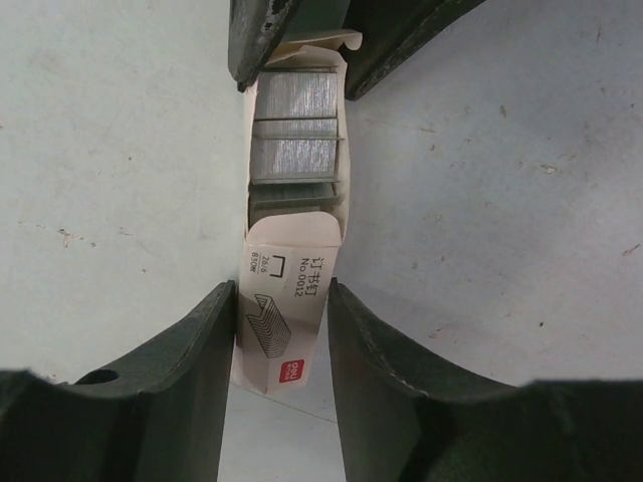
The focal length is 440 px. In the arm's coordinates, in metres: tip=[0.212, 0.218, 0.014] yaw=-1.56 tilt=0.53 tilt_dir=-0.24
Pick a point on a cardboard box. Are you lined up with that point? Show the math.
Cardboard box: at (291, 243)
Going straight down, the gripper lands at: (280, 290)
Offset right in the image: about 0.002 m
Offset up in the image: about 0.023 m
Image right, in the arm's axes = (cos(yaw), sin(yaw)) = (cos(-1.56), sin(-1.56)) = (0.011, -1.000)
Image up, in the arm's axes = (-sin(yaw), cos(yaw)) = (1.000, 0.011)
Move = offset right * image right + offset up * image up = 0.002 * (0.011, -1.000) + 0.023 * (1.000, 0.011) = (0.023, -0.002) m
New position = tip + move = (0.212, 0.218) + (0.023, -0.002) = (0.235, 0.216) m
Length of the move = sqrt(0.023^2 + (-0.002)^2) = 0.023 m
Lined up (within 0.02 m)? 0.023 >= 0.02, so no
